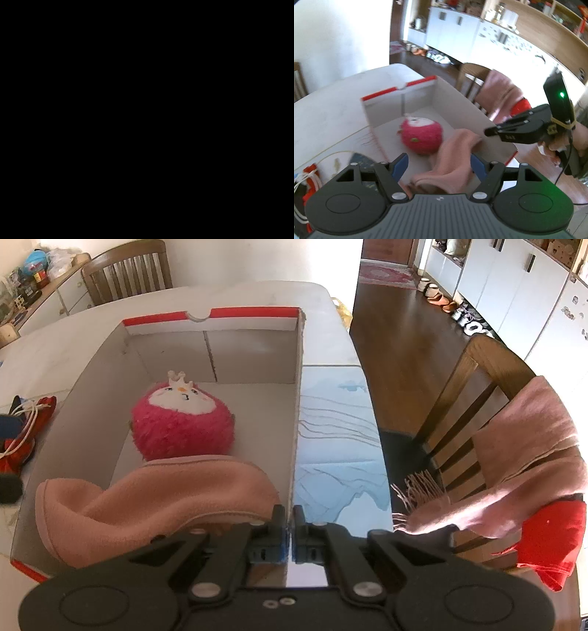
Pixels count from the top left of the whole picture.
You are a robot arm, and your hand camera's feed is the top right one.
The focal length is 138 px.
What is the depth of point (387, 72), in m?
0.504
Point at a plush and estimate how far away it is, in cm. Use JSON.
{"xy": [422, 136], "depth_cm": 25.4}
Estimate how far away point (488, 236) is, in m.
0.034
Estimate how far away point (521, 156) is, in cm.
126.4
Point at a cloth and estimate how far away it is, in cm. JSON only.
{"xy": [454, 152], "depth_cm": 23.9}
